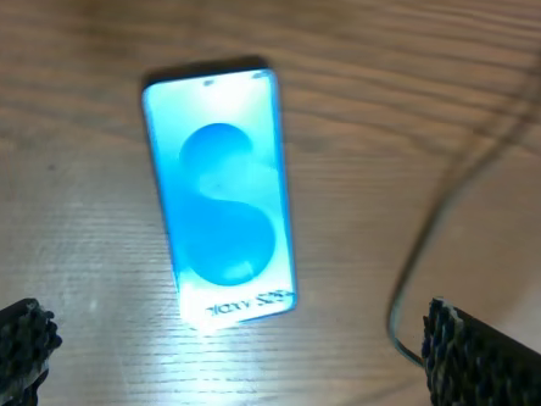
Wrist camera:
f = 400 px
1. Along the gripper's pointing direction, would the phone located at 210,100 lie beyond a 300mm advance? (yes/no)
No.
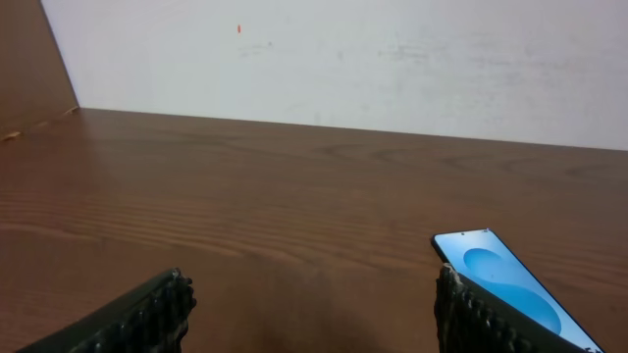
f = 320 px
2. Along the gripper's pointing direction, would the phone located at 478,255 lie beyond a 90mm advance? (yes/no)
Yes.
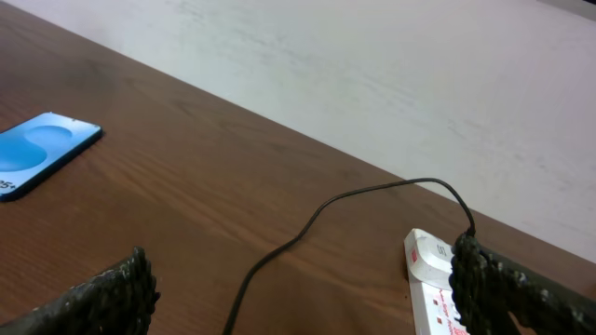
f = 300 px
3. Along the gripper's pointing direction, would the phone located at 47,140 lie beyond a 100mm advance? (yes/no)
Yes.
